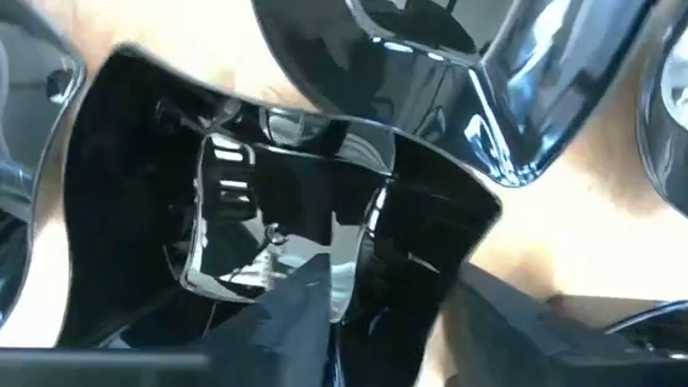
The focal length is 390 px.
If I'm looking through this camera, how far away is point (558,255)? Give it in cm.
That's 10.7 centimetres.
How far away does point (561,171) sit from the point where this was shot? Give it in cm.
It's 10.0 centimetres away.
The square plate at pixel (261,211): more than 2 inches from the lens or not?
yes
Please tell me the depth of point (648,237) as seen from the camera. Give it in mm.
About 107 millimetres from the camera.
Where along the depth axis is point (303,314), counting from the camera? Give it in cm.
About 7.6 centimetres from the camera.
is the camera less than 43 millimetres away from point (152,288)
no
